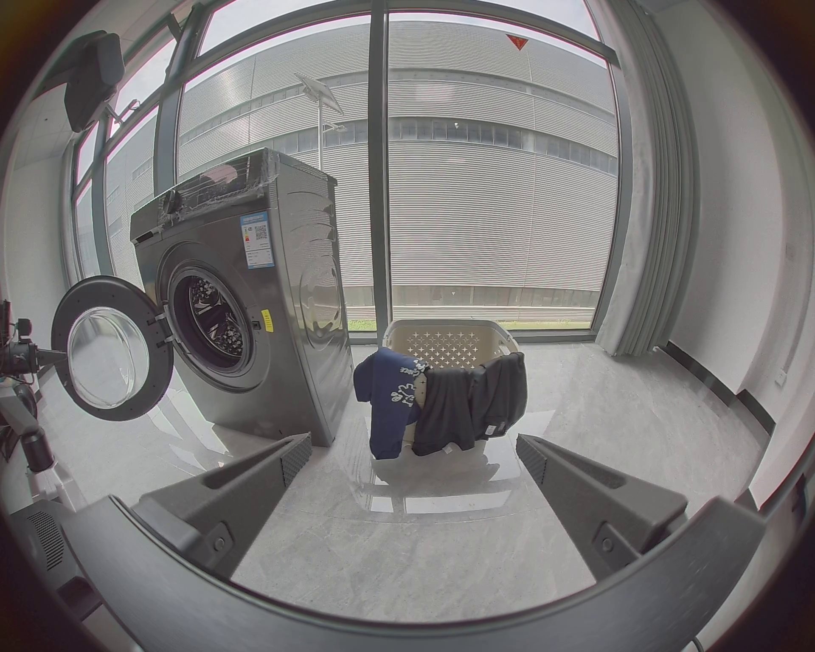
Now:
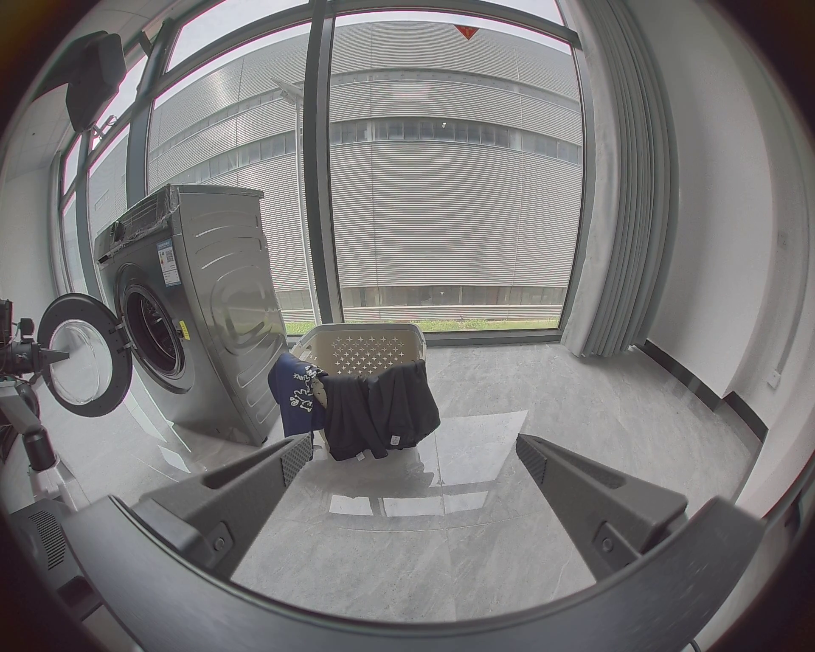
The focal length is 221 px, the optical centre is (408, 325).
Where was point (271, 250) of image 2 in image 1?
hidden
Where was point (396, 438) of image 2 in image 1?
[492, 428]
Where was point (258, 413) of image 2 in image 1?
[330, 412]
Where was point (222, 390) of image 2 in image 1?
[304, 388]
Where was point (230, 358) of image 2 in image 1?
[312, 353]
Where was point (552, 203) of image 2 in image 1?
[591, 211]
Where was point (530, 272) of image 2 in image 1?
[570, 275]
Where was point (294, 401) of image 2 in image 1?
[397, 397]
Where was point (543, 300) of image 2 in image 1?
[579, 301]
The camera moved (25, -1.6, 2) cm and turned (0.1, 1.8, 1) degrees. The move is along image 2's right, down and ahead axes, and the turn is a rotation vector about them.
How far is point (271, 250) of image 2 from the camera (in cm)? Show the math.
Same point in image 1: hidden, so can't triangulate
Estimated depth ≈ 108.5 cm
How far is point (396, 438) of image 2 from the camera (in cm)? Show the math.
Same point in image 1: (492, 428)
Lens distortion: too large to triangulate
Estimated depth ≈ 54.3 cm
